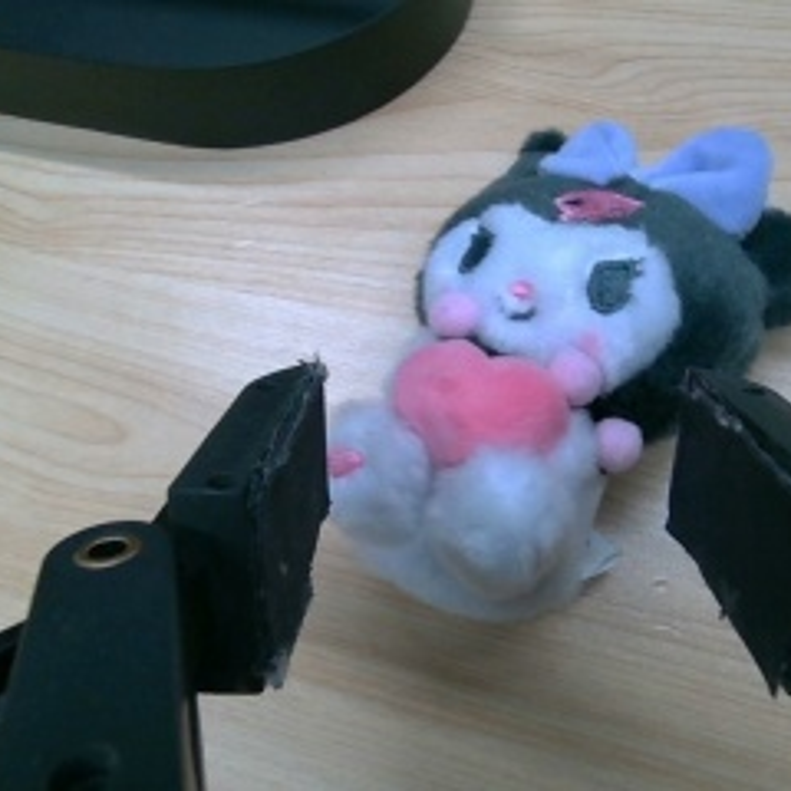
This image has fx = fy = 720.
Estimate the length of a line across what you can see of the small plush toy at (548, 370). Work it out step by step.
Physical size ≈ 12.3 cm
Opposite edges: (376, 571), (752, 133)
Size in pixels = √((752 − 376)² + (571 − 133)²) = 577 px
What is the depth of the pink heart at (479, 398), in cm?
12.9
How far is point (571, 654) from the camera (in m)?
0.151
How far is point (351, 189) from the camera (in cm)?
21.1
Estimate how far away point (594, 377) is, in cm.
13.4
